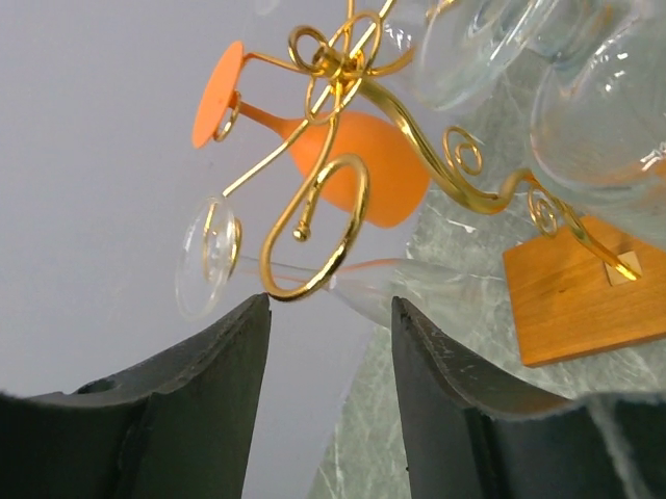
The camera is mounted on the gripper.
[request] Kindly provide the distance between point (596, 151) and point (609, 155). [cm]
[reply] Best guess: 0.3 centimeters.
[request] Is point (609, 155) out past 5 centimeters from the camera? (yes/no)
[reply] Yes.
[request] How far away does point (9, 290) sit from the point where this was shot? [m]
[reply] Looks like 0.411 meters.
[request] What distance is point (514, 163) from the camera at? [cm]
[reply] 50.5 centimeters or so.
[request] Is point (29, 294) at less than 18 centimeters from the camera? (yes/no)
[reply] No.
